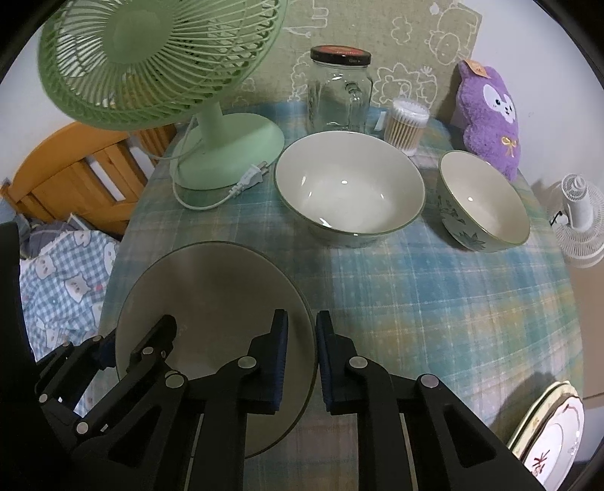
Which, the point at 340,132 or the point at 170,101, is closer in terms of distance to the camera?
the point at 170,101

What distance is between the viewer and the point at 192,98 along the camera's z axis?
148mm

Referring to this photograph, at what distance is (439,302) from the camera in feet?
0.634

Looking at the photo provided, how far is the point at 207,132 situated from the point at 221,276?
0.225 metres

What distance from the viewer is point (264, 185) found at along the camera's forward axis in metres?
0.265

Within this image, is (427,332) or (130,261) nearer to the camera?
(427,332)

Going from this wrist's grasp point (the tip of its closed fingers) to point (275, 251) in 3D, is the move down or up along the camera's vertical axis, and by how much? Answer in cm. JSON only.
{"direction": "up", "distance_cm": 4.3}

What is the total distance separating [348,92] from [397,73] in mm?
188

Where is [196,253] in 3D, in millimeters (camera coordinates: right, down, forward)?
(-64, -3, 133)

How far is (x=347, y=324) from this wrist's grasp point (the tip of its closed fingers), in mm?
74

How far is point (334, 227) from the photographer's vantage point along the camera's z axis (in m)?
0.211

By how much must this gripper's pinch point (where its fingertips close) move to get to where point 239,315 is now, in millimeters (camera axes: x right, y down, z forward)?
(-40, 1, 16)

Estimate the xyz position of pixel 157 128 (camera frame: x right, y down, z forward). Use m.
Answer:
(-0.268, -0.244, 0.328)

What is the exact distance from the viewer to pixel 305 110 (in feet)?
1.132

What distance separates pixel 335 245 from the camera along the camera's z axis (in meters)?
0.225

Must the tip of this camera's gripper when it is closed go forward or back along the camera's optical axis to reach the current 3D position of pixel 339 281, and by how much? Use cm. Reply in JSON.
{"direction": "forward", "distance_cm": 7.8}

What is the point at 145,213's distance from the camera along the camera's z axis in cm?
25.2

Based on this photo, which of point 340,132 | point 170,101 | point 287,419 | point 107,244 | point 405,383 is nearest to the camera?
point 405,383

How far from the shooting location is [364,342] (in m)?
0.181

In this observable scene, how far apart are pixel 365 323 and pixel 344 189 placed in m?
0.128

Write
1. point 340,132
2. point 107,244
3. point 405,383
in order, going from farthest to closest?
point 107,244, point 340,132, point 405,383

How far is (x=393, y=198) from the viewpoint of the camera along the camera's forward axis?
0.662ft

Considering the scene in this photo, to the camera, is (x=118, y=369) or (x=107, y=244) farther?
(x=107, y=244)

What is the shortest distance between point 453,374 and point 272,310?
6.97 inches

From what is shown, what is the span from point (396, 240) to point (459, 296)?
0.301ft

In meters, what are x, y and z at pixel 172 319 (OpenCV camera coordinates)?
(-0.087, 0.042, 0.137)

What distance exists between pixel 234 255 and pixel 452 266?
21.6 cm
